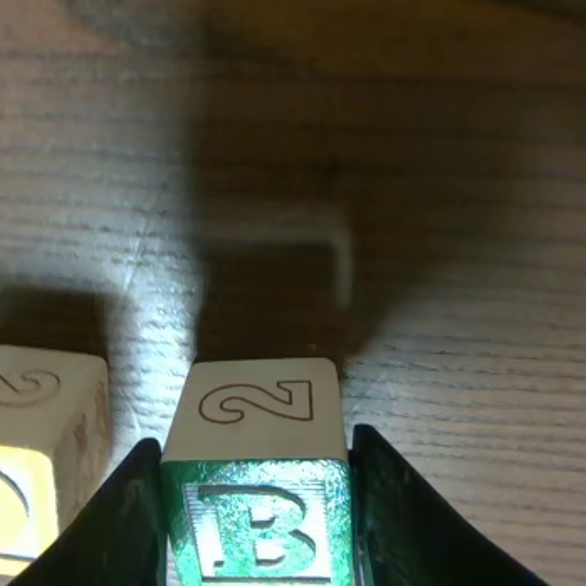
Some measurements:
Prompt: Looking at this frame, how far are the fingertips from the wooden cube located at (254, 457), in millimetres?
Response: 15 mm.

